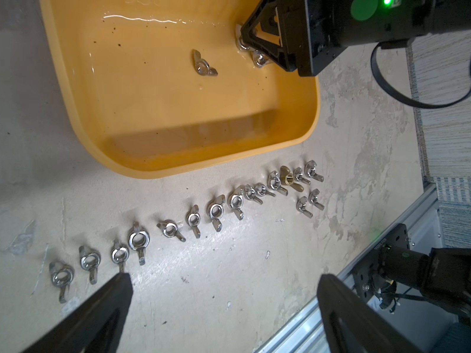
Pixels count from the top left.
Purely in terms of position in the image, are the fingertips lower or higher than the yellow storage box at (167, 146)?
lower
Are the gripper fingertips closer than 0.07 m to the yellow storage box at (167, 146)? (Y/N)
N
